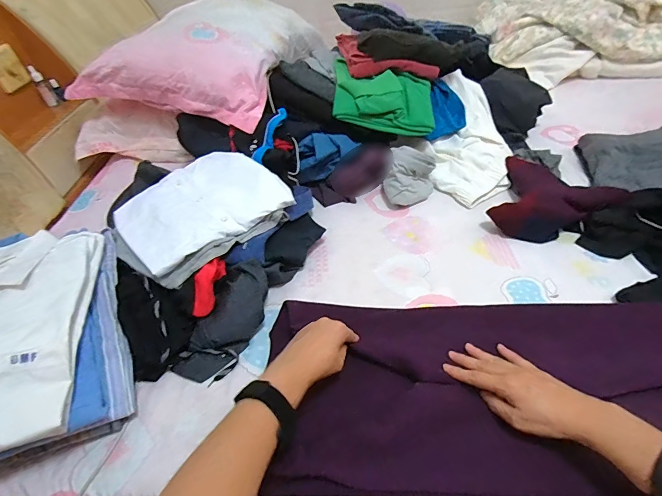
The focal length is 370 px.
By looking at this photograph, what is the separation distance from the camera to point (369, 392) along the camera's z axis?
19.21 inches

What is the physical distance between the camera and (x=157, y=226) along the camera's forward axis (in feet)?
2.06

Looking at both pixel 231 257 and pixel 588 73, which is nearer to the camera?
pixel 231 257

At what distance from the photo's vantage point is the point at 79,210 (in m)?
0.88

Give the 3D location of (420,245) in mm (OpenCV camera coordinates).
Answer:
(170, -4, 697)

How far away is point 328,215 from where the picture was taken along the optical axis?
781 millimetres

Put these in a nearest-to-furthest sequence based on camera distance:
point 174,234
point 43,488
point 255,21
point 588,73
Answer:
point 43,488, point 174,234, point 255,21, point 588,73

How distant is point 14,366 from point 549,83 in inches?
55.73

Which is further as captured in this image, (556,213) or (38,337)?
(556,213)

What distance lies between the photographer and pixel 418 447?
44.2 cm

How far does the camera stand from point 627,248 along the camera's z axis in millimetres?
637

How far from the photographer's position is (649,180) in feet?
2.36

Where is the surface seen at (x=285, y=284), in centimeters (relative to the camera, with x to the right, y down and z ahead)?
(-8.1, 6.5, 66.1)

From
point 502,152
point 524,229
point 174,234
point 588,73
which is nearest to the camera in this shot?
point 174,234

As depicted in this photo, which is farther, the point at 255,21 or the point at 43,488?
the point at 255,21

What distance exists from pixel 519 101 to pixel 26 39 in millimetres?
1265

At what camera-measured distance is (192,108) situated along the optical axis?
84.2 centimetres

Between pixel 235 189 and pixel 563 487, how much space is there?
0.62 metres

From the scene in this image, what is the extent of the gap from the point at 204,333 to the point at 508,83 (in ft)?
3.04

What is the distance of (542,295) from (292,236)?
42.8 cm

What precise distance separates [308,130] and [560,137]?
63.5cm

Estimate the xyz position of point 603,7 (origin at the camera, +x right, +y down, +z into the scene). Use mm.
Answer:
(791, -697, 1069)

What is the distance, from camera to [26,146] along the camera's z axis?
3.164ft
